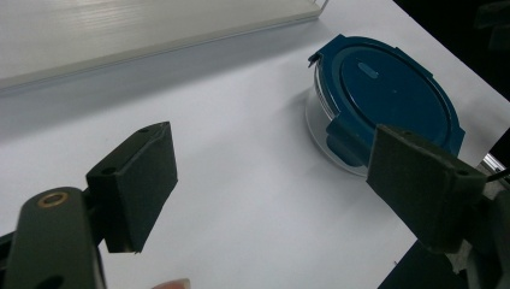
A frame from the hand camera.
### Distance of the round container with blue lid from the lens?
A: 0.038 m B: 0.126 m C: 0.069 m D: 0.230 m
D: 0.230 m

